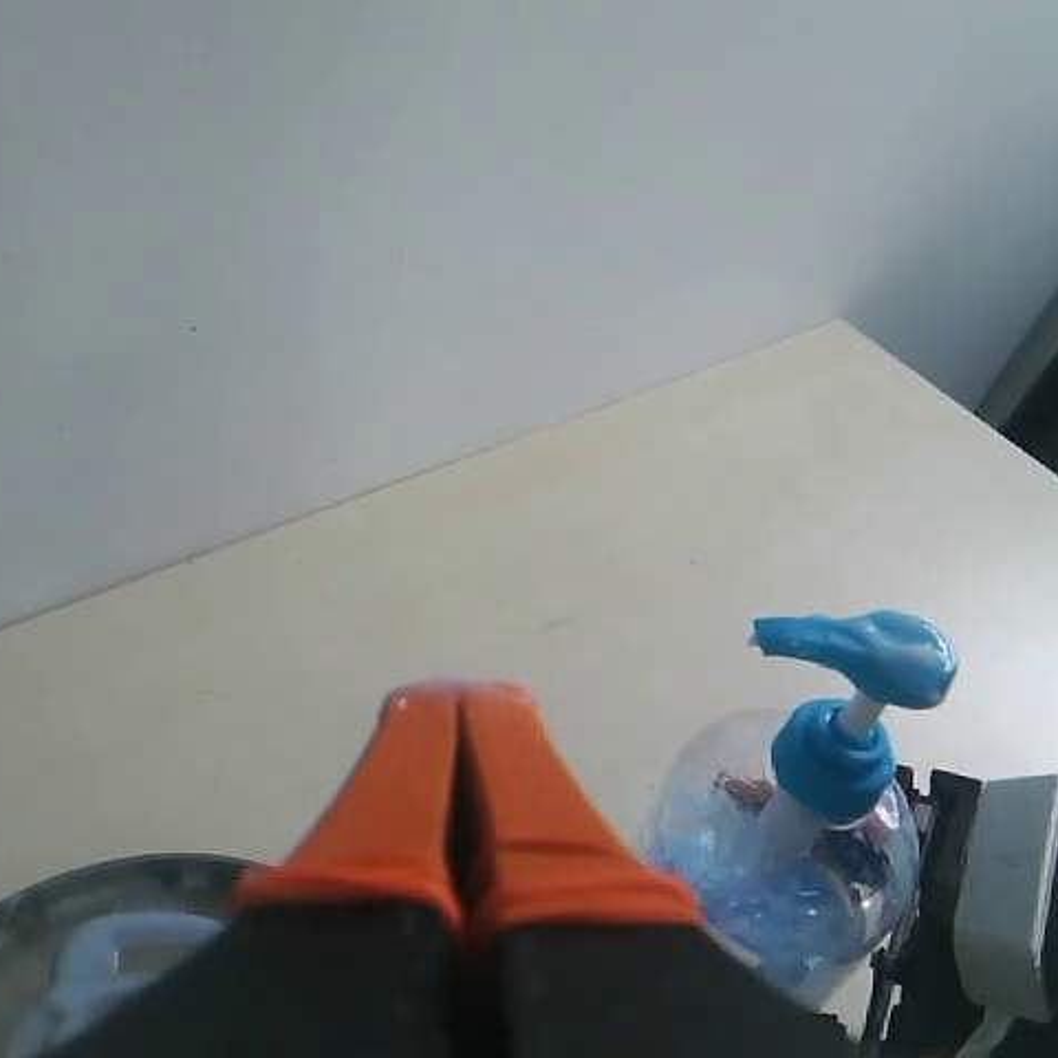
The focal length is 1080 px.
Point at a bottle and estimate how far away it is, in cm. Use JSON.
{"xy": [781, 814], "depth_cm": 36.4}
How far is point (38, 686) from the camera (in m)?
0.545
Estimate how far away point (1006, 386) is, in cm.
134.4
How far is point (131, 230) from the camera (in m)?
0.451
